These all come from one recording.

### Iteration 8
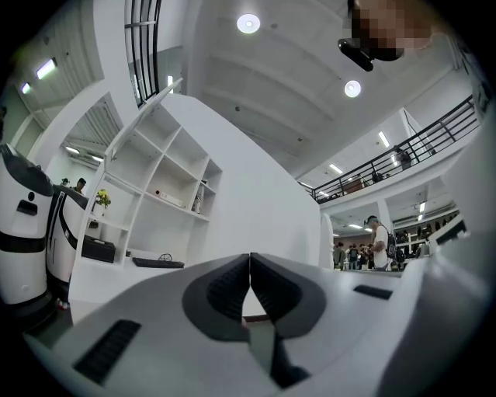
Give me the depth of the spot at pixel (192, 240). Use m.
~1.16 m
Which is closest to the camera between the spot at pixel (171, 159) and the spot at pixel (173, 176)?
The spot at pixel (171, 159)
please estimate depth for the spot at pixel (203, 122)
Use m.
~1.83 m

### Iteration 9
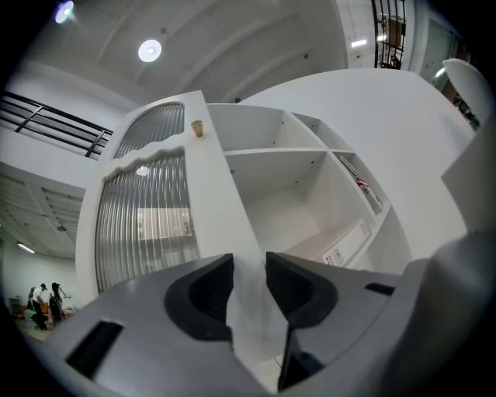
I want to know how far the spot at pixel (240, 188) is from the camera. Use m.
~0.38 m
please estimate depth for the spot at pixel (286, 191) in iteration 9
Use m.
~0.52 m
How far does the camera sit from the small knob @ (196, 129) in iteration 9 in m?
~0.15 m
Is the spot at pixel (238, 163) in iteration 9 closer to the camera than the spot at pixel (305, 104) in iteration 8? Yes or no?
Yes
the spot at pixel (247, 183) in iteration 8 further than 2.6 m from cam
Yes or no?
No
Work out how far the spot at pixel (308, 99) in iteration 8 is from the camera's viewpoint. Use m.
~3.47 m
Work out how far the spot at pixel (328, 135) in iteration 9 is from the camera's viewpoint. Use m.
~0.57 m
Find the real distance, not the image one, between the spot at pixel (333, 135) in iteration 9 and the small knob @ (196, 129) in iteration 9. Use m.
~0.74 m
